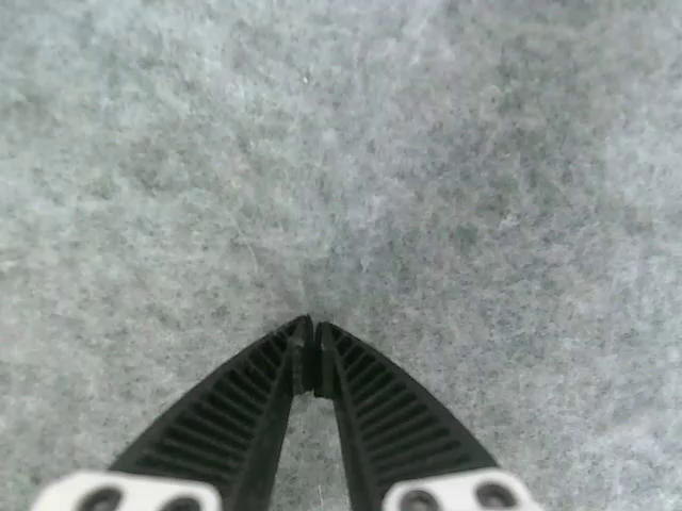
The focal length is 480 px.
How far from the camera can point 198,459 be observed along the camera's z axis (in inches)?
3.17

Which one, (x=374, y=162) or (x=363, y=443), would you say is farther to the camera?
(x=374, y=162)

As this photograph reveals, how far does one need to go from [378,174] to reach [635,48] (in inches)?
2.79

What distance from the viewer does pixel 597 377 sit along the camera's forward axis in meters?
0.132

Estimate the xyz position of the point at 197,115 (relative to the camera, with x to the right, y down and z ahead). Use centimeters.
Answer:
(-3.2, -3.1, 11.1)

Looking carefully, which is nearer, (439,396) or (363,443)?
(363,443)

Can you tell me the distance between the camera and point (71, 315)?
0.115 m

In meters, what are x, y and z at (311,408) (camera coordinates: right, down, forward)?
(-0.006, 0.041, 0.125)

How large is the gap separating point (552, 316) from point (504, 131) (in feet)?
0.165

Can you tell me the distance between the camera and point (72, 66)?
0.351 feet

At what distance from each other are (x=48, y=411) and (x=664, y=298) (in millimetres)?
161

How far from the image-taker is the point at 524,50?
0.383ft

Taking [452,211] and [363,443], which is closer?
[363,443]

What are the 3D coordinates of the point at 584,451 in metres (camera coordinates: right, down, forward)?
(0.070, 0.057, 0.136)

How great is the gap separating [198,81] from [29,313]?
6.7 centimetres

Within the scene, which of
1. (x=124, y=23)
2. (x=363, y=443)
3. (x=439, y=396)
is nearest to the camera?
(x=363, y=443)

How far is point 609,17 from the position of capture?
4.63 inches

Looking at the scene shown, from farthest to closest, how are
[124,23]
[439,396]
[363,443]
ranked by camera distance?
[439,396], [124,23], [363,443]

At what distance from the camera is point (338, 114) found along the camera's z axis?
115 mm

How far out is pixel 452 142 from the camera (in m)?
0.119

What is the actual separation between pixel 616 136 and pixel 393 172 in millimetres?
58

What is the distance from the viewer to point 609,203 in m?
0.125

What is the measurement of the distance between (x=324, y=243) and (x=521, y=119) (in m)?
0.057
